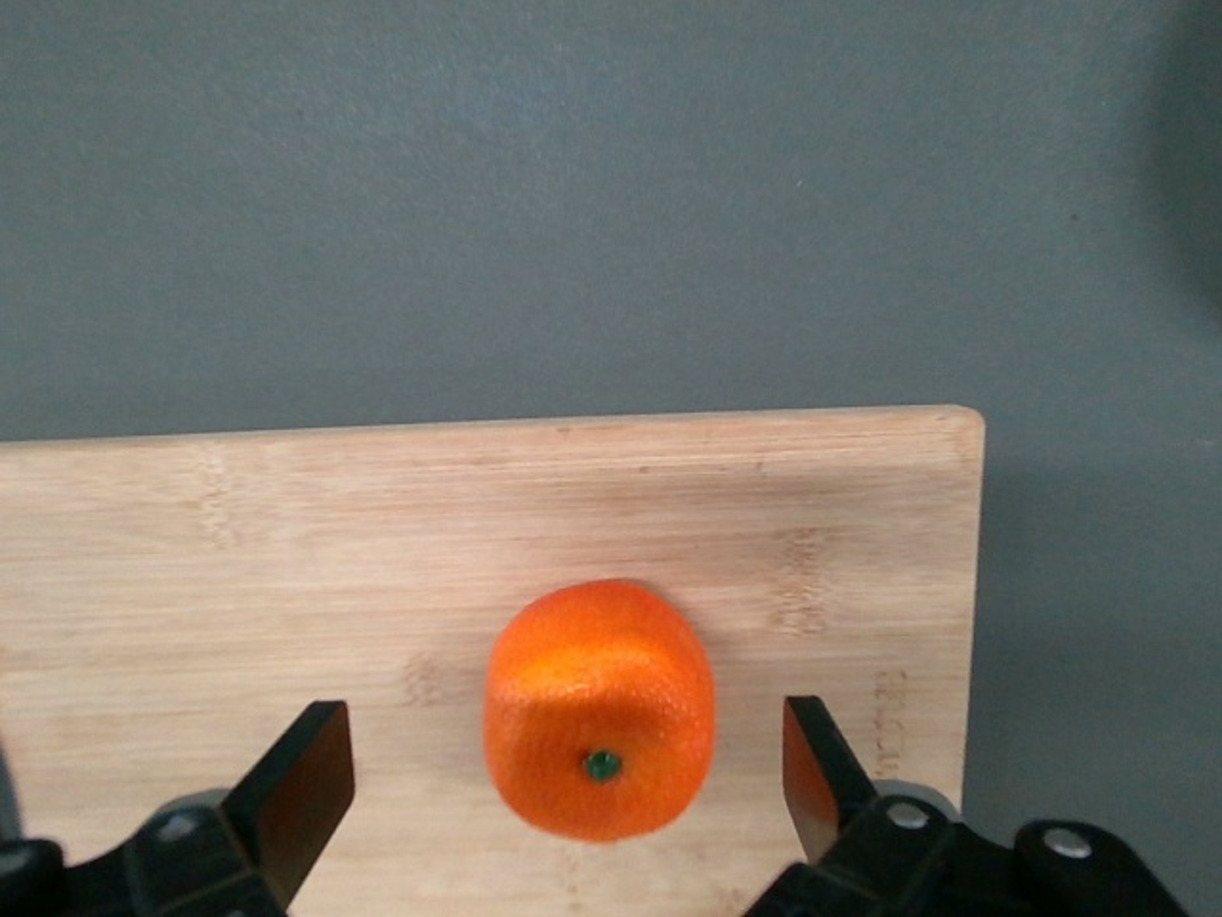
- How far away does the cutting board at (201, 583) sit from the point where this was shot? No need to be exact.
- Around 238 mm
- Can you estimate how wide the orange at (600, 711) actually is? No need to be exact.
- Around 61 mm
